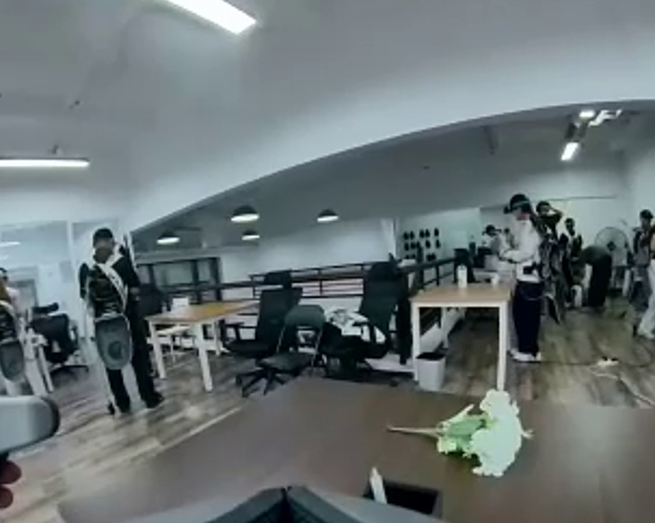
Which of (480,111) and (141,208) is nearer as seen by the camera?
(480,111)

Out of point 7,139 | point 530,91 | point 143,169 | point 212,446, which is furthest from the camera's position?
point 143,169

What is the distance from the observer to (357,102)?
2.992 m

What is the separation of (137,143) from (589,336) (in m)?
6.935

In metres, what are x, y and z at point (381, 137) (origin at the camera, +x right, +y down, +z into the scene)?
(0.480, -1.099, 2.901)

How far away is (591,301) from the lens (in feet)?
14.753

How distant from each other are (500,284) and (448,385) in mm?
1263

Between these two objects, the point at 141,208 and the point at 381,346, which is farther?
the point at 141,208

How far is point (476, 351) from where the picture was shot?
329.4 centimetres

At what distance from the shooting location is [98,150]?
4659mm

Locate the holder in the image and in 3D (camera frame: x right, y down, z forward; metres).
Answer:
(418, 493), at (0.108, 0.249, 0.299)

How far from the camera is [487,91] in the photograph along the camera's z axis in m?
2.421

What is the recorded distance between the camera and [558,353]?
2890mm

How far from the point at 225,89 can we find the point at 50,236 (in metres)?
3.406

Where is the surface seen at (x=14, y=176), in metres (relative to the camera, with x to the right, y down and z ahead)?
(-4.440, -1.492, 3.581)

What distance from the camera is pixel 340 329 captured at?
266.5 cm

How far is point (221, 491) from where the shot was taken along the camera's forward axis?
0.460 m

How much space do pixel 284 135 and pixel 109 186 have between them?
3.470 m
